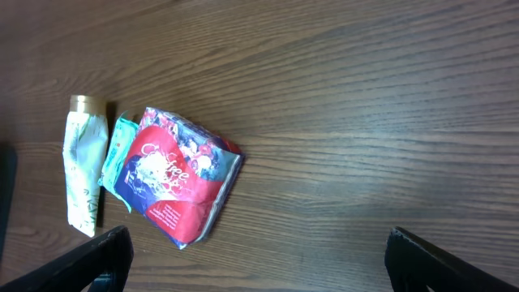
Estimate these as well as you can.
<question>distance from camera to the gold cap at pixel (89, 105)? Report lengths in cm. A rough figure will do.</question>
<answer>About 39 centimetres from the camera.</answer>
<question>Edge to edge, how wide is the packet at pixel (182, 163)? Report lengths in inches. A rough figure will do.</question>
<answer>It's about 5 inches across.</answer>
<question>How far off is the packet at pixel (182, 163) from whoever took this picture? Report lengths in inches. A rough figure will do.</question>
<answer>11 inches or so.</answer>
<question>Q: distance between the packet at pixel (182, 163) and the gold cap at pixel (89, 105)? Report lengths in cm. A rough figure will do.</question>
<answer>The distance is about 21 centimetres.</answer>
